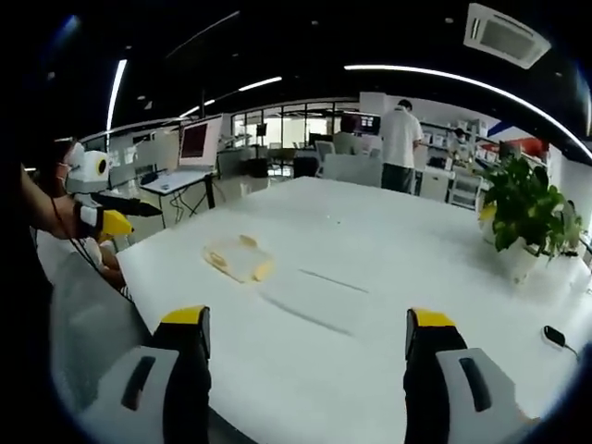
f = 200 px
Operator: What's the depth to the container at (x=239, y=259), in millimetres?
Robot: Close to 440 mm.
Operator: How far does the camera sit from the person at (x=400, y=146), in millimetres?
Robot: It's 2119 mm away.
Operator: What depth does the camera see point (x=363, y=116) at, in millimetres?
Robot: Around 2972 mm.
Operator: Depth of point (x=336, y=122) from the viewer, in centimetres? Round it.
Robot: Maybe 574 cm.
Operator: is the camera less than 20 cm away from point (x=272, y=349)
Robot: No.
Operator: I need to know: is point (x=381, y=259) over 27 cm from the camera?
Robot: Yes.
